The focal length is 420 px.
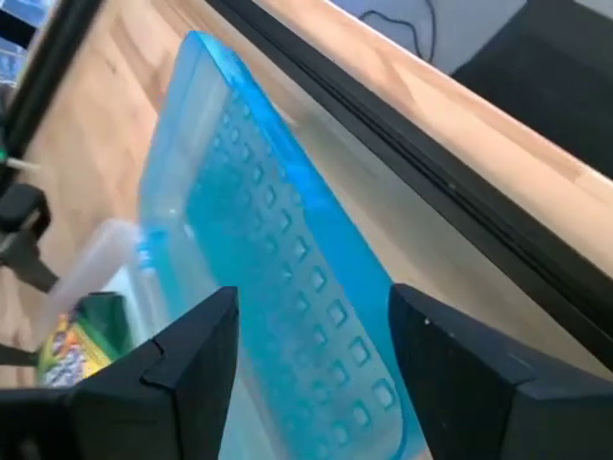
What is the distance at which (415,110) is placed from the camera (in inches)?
7.84

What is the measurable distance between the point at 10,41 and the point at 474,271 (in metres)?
1.45

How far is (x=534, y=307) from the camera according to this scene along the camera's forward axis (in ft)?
0.51

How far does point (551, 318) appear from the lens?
0.496ft

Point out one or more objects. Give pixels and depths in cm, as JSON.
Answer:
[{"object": "black frame rail", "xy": [399, 120], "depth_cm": 19.6}]

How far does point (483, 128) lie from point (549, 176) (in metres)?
0.03

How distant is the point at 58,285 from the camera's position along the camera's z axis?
1.071 ft

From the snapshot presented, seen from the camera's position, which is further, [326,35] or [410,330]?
[326,35]

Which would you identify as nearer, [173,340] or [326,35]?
[173,340]

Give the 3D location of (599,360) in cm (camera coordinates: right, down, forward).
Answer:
(9.4, 4.2, 13.8)

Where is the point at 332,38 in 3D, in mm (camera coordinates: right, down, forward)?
(14, -108, 236)

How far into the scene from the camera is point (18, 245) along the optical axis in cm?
30.9

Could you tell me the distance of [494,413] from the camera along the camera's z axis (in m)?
0.07

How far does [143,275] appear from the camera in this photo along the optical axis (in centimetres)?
25.2

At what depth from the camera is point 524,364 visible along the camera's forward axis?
6.7 centimetres

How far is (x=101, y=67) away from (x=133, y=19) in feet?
0.21

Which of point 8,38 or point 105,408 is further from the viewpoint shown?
point 8,38

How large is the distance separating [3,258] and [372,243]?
0.921 feet
